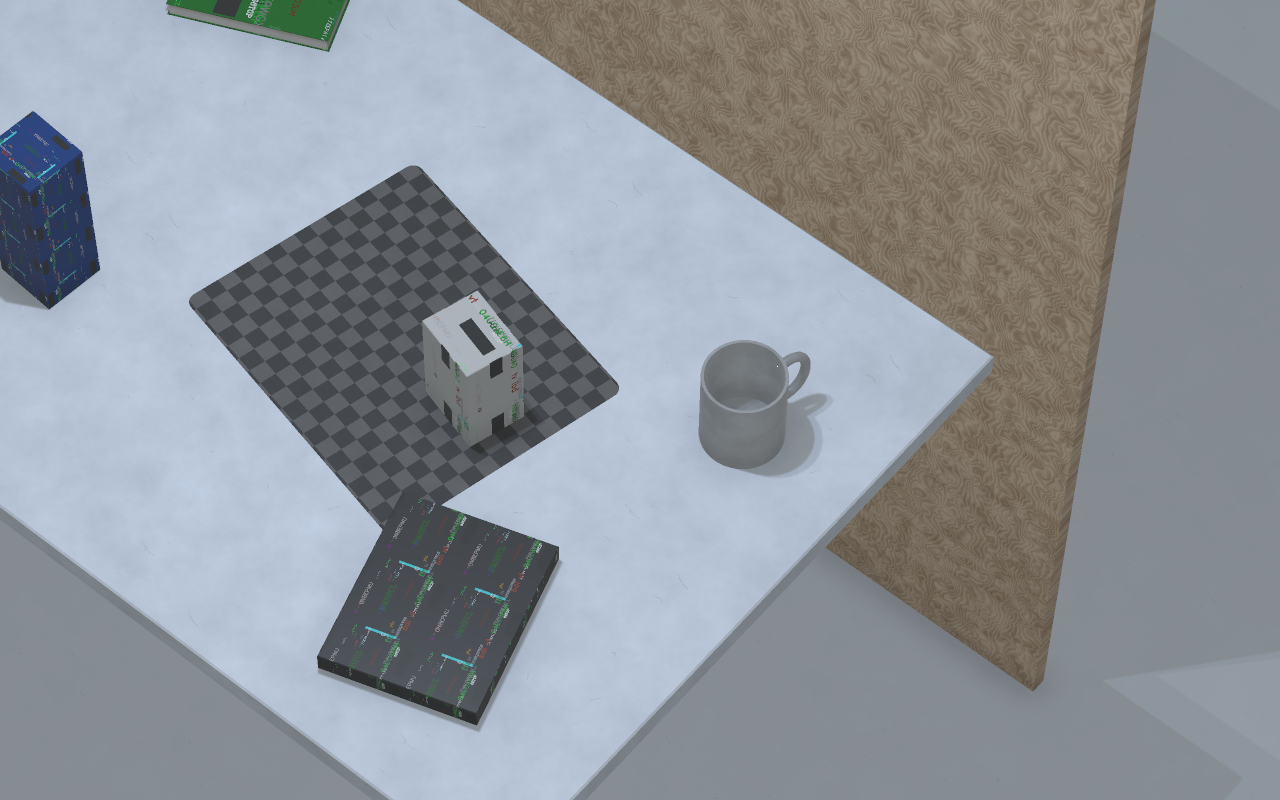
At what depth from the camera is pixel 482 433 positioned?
440.5 cm

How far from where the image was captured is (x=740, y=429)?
4.342m

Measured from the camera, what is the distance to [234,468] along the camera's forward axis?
4.394 m

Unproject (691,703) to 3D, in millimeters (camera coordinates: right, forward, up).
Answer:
(59, 5256, -348)

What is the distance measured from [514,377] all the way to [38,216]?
480 millimetres

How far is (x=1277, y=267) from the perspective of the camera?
5.602m

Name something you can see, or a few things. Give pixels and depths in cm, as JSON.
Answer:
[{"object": "box", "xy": [438, 608], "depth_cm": 428.3}]

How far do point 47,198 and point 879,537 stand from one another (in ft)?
4.205

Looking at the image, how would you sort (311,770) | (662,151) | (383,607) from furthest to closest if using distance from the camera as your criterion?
(311,770), (662,151), (383,607)

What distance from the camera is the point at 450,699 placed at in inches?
166.51

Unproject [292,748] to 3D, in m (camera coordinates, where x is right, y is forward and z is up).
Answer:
(-0.396, 5.218, -0.397)

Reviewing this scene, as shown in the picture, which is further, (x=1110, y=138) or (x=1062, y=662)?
(x=1062, y=662)

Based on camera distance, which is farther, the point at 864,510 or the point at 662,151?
the point at 864,510

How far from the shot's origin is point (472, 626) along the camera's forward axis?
4273 mm

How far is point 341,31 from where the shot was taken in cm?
468.9

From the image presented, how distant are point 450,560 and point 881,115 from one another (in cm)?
69.7

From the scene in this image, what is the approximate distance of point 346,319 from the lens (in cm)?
449.1

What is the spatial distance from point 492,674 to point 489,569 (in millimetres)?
114
